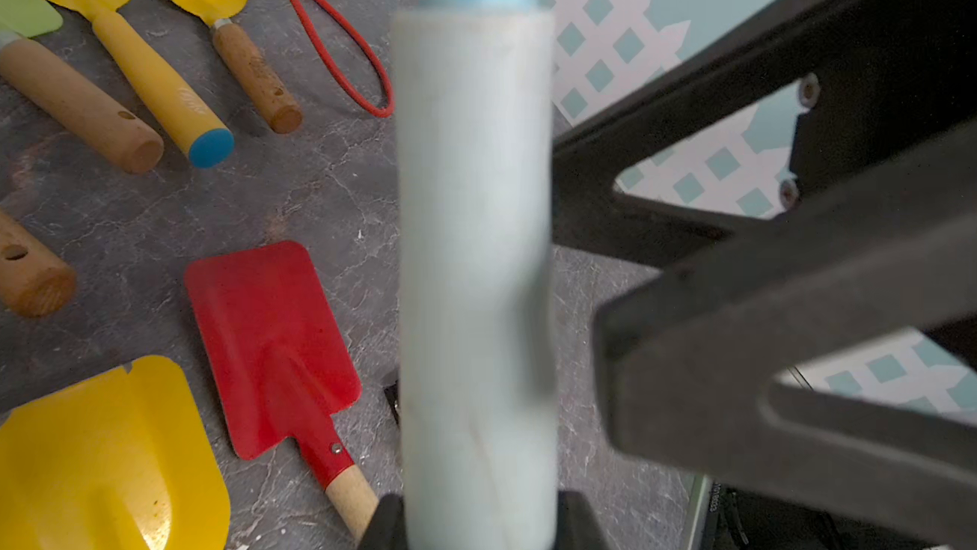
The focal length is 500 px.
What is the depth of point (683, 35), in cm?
60.8
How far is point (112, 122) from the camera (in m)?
0.232
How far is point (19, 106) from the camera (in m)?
0.242
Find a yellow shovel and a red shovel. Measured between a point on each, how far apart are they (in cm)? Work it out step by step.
Yellow shovel: pixel (87, 497), depth ~ 17.6 cm
Red shovel: pixel (286, 379), depth ~ 24.6 cm
Offset across the image ~ 4.8 cm
Depth offset = 24.6 - 17.6 = 7.0 cm
Distance = sqrt(offset across the image**2 + depth offset**2) = sqrt(4.8**2 + 7.0**2) = 8.5 cm
